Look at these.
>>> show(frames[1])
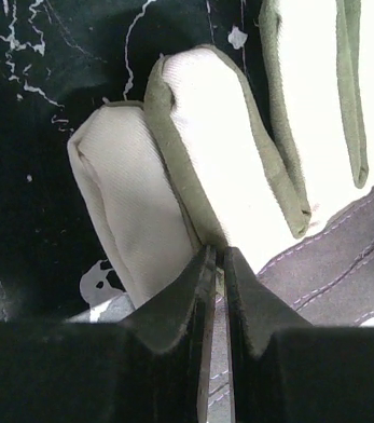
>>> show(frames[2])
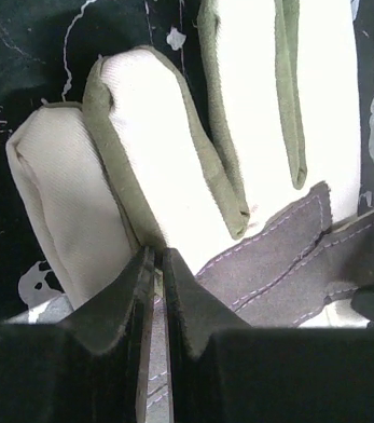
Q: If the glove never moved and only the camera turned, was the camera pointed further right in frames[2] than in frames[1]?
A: Yes
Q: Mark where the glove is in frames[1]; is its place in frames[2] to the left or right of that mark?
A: Left
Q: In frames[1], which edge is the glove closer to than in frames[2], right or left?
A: Right
